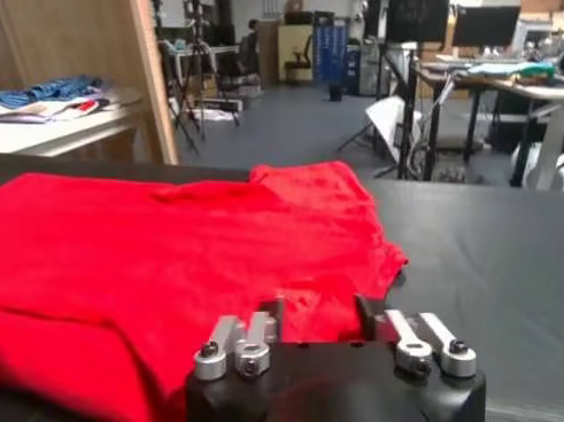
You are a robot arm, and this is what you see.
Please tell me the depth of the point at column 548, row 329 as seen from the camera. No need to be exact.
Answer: 25 centimetres
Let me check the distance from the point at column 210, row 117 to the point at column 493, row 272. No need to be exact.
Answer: 455 centimetres
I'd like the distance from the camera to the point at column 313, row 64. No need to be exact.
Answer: 710 centimetres
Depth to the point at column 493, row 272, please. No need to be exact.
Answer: 32 centimetres
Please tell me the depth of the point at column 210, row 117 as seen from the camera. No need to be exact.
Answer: 459 centimetres
